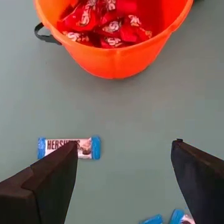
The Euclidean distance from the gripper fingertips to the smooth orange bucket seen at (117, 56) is 120 millimetres.
